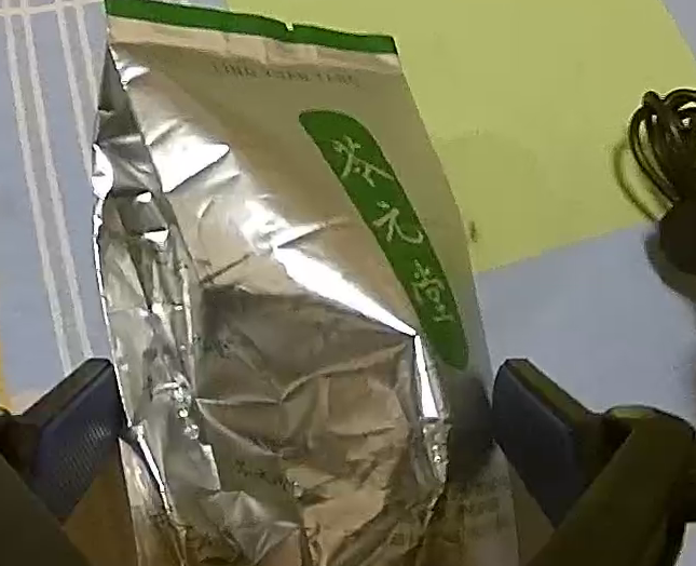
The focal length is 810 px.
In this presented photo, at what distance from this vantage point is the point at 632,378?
0.652ft

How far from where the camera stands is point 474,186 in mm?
206

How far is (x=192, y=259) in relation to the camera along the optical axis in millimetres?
139

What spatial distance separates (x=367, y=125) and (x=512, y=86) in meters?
0.076

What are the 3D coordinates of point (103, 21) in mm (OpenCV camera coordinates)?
(-64, -68, 197)

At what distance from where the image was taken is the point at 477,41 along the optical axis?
0.732ft

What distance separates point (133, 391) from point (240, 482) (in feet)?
0.081

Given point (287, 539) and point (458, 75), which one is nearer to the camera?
point (287, 539)

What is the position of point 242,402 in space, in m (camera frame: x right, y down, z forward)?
(-0.018, 0.020, 0.136)

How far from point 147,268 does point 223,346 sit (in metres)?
0.021

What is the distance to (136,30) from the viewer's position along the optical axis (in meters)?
0.150

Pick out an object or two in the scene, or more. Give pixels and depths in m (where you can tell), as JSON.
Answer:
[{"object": "silver foil pouch", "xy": [270, 318], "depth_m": 0.136}, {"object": "cable", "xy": [691, 145]}]

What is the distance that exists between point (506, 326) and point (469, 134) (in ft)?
0.174

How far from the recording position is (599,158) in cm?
21.9

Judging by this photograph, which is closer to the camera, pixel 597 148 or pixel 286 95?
pixel 286 95

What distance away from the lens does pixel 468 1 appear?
227 mm

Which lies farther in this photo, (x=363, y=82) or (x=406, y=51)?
(x=406, y=51)

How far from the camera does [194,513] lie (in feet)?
0.436
